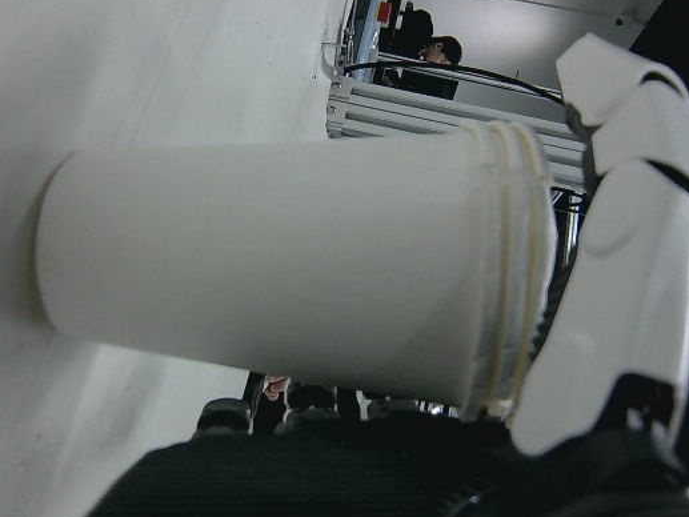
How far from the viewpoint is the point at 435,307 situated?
128 millimetres

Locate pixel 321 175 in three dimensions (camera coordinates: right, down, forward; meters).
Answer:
(-0.005, -0.019, 0.139)

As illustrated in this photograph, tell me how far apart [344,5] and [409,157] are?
0.57m

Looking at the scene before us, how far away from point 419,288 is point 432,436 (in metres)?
0.03

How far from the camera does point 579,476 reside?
0.244 feet

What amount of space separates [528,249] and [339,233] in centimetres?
3.9

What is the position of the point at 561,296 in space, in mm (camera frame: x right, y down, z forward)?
(31, 5, 90)

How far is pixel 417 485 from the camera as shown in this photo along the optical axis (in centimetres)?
9.0

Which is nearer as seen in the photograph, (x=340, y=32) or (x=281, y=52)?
(x=281, y=52)

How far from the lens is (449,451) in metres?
0.10

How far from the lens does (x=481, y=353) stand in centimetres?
12.3

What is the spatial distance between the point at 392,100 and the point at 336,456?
58.7 centimetres

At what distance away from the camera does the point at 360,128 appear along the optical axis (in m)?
0.64

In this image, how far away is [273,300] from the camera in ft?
0.45

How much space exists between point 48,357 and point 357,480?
12.2cm

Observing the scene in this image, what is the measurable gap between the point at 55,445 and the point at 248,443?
126mm

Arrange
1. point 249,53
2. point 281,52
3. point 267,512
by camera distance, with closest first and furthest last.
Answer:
point 267,512 < point 249,53 < point 281,52

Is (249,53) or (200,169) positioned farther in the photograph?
(249,53)

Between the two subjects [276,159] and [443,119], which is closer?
[276,159]

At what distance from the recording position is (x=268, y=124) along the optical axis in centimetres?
40.4

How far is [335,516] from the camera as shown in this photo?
8.2cm

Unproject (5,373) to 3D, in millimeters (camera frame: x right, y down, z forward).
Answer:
(-86, 29, 156)

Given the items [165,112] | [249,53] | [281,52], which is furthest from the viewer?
[281,52]
